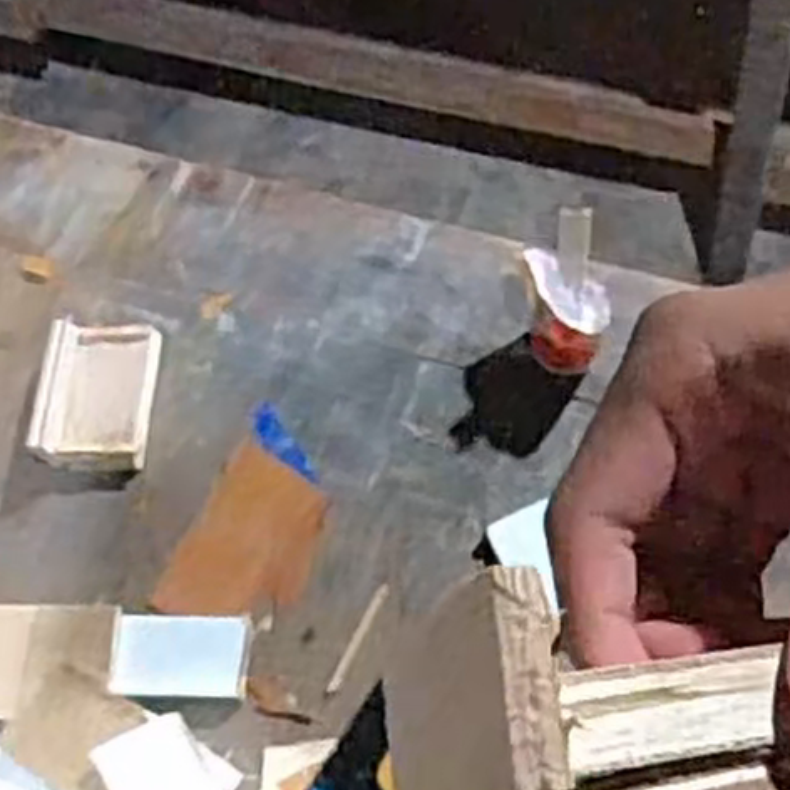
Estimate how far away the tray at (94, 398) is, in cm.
76.9
